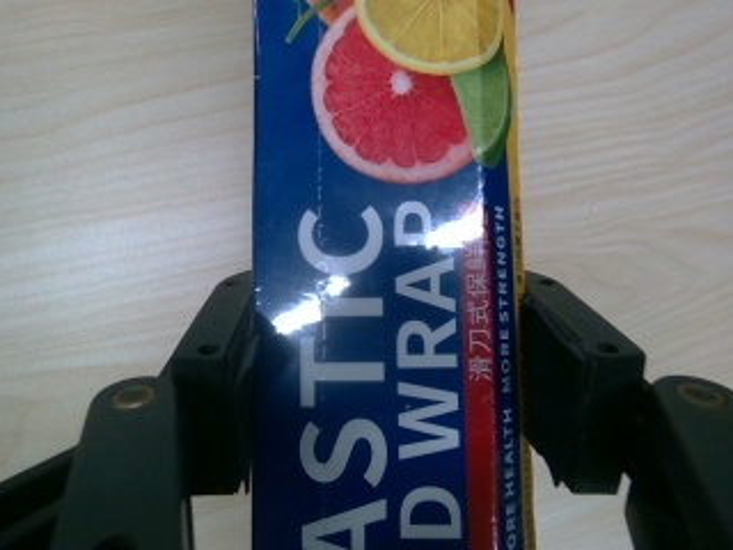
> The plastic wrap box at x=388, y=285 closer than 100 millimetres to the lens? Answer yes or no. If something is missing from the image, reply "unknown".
Yes.
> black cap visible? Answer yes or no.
No.
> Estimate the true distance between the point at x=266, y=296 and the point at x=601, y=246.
212 millimetres.
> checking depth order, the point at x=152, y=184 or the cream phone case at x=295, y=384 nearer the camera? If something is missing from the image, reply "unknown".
unknown
